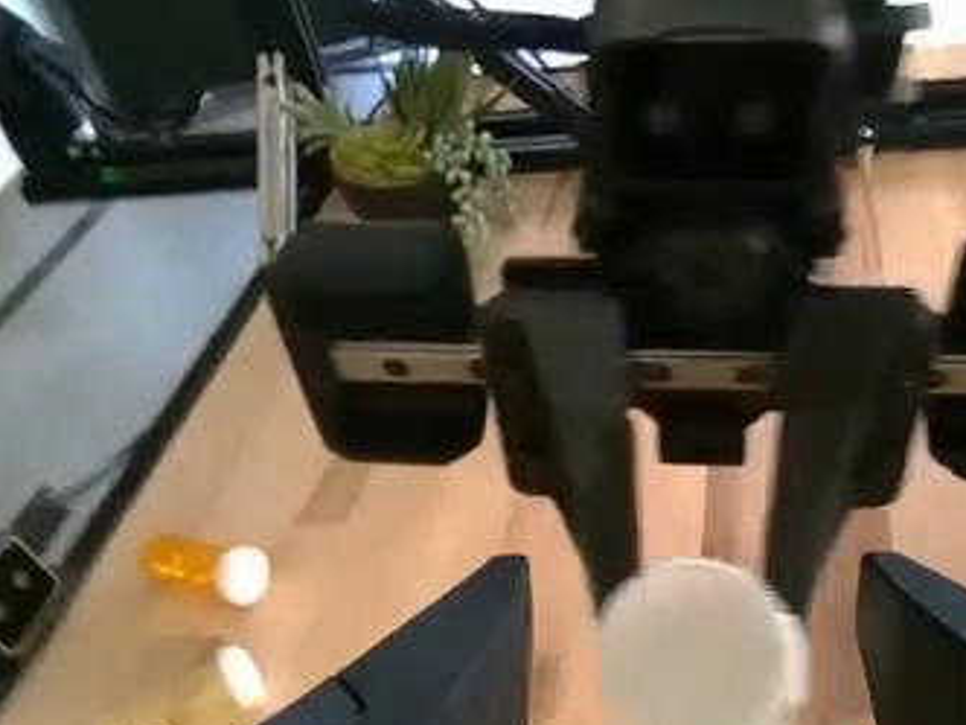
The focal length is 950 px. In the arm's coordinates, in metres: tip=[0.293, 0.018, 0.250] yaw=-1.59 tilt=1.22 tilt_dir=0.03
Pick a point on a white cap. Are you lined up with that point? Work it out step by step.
White cap: at (696, 659)
Going straight down, the gripper lands at: (720, 678)
Offset right in the picture ≈ -0.003 m
Offset up in the picture ≈ 0.003 m
Picture right, in the arm's axes = (cos(yaw), sin(yaw)) = (cos(-1.59), sin(-1.59)) = (-0.019, -1.000)
Picture up, in the arm's axes = (-sin(yaw), cos(yaw)) = (1.000, -0.019)
Move = offset right × picture right + offset up × picture up = -0.003 × (-0.019, -1.000) + 0.003 × (1.000, -0.019) = (0.003, 0.003) m
Target = tip + move = (0.293, 0.018) + (0.003, 0.003) = (0.296, 0.021) m
Distance to move = √(0.003² + 0.003²) = 0.004 m
Lined up (within 0.02 m)? 0.004 < 0.02, so yes
